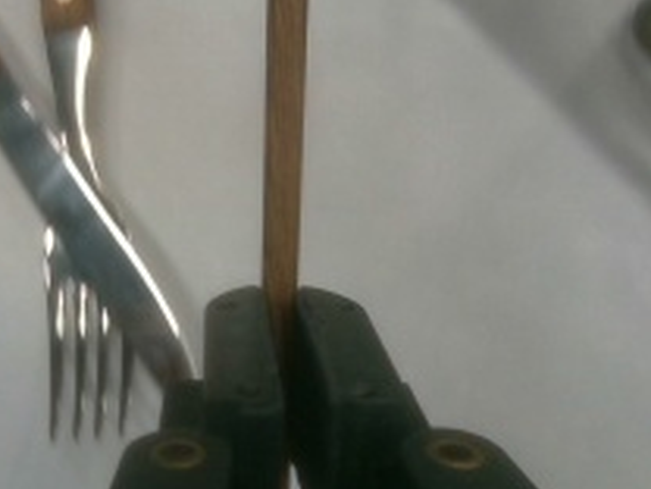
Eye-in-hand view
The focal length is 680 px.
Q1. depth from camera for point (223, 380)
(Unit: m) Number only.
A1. 0.077

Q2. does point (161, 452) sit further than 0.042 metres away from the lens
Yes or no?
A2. yes

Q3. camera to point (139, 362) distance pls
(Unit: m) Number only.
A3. 0.170

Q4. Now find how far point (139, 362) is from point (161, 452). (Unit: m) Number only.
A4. 0.109

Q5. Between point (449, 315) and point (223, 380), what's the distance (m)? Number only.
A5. 0.112

